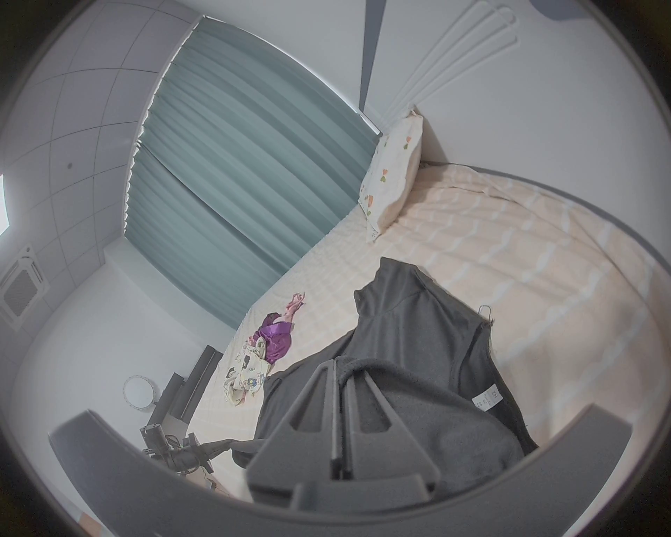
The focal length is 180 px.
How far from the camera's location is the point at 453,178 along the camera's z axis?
0.439 meters

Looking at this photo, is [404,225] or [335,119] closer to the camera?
[404,225]

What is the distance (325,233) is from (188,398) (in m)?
2.820

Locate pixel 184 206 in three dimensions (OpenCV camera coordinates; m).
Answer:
(-1.639, -0.679, 1.566)

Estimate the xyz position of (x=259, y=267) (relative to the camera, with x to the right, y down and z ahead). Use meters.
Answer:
(-0.828, -0.008, 1.908)

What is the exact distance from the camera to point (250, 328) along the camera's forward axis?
1.208 meters

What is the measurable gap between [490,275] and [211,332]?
3270 millimetres

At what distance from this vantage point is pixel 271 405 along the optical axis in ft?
1.285

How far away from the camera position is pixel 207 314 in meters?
2.521

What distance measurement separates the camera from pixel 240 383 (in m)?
0.557

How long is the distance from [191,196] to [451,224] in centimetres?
220.2

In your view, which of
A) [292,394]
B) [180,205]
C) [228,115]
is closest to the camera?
[292,394]

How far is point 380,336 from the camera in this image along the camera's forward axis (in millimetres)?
305

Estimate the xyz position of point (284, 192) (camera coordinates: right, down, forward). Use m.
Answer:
(-0.447, -0.676, 1.515)

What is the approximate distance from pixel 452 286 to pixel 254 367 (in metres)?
0.661

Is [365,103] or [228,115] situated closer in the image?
[365,103]

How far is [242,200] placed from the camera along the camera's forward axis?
1565mm

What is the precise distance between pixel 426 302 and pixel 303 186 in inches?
58.33

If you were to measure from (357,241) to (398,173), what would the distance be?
30.7 cm

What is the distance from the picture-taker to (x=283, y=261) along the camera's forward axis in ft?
6.201

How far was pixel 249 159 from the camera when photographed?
1.354 metres

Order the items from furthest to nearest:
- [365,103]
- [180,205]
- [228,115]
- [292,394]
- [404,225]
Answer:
[180,205], [228,115], [365,103], [404,225], [292,394]

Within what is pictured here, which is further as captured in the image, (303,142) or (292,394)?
(303,142)
